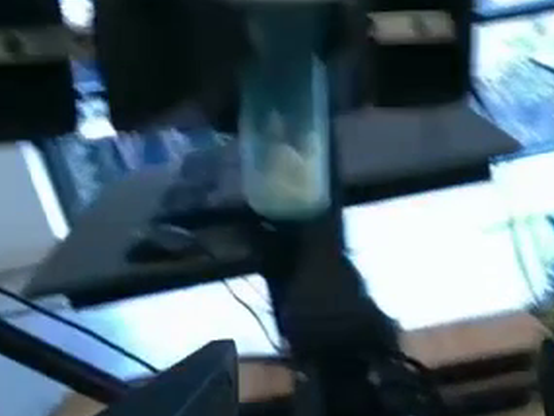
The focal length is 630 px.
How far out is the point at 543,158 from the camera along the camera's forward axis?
11.484 feet

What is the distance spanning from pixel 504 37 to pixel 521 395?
3126 mm

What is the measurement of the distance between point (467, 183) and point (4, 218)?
3.03m

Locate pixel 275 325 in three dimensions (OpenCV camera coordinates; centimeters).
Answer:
(0.0, 11.0, 58.5)

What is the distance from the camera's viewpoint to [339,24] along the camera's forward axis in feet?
0.56

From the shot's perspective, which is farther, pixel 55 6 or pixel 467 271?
pixel 467 271

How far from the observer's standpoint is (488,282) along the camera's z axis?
8.217ft

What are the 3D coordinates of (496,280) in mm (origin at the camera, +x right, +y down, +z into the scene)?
(907, 299, 2512)

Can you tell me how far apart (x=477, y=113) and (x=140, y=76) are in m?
1.02

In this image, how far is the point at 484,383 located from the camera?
62.8cm

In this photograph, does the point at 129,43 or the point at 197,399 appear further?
the point at 129,43

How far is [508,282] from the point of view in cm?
247.9

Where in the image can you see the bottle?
(282,121)

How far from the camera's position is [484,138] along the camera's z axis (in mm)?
995

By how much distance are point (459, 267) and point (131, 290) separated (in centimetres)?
195.9

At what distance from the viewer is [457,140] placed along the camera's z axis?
1.01 m

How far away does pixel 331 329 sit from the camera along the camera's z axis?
0.57 m

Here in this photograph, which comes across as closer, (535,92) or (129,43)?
(129,43)
